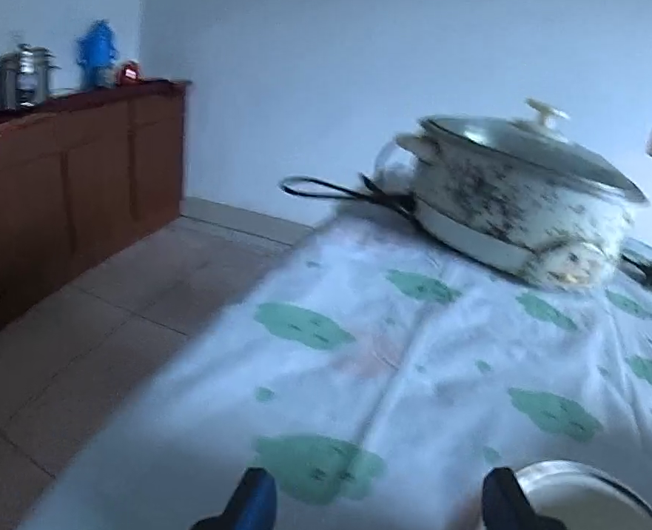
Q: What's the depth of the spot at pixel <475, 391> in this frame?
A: Somewhere near 0.28m.
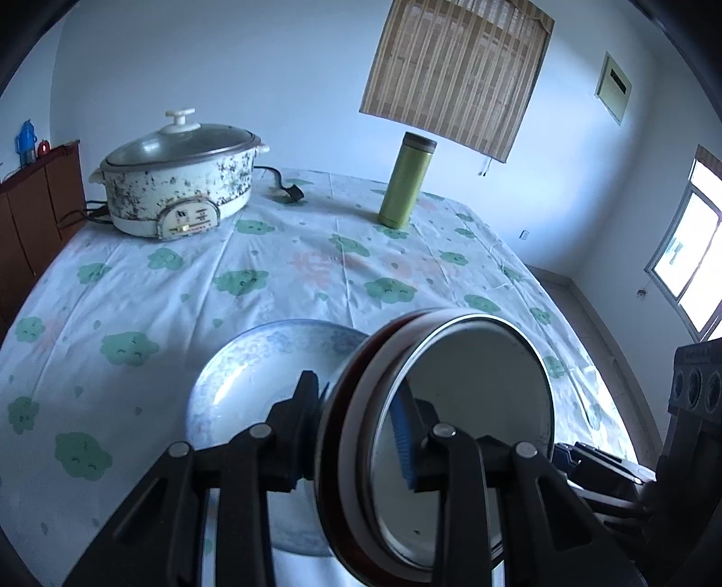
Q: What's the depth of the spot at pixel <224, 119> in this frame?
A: Somewhere near 1.29m.
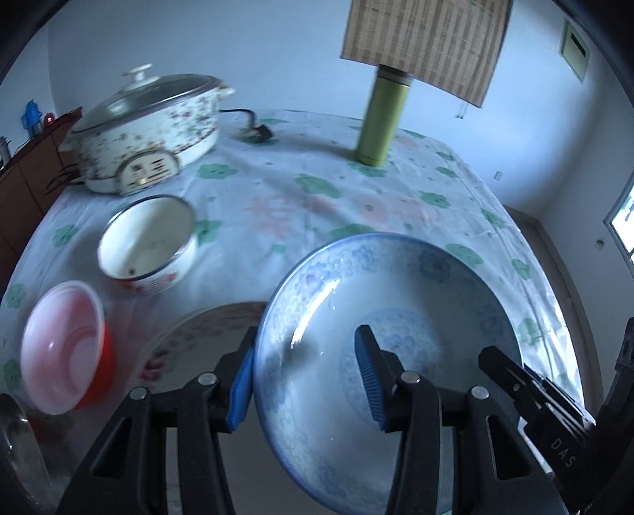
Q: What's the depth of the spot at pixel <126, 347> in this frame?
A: Somewhere near 0.16m.
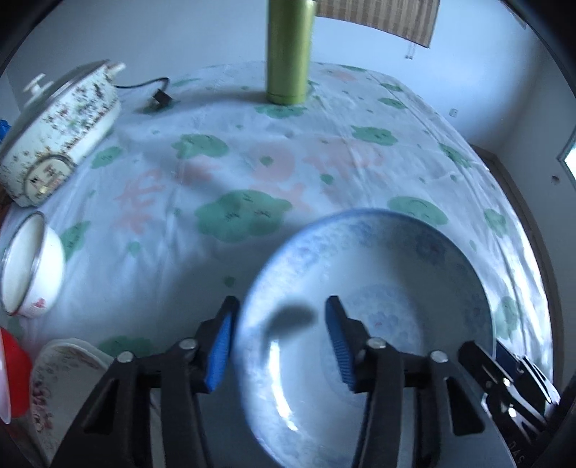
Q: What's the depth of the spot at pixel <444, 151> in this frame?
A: Somewhere near 0.24m.
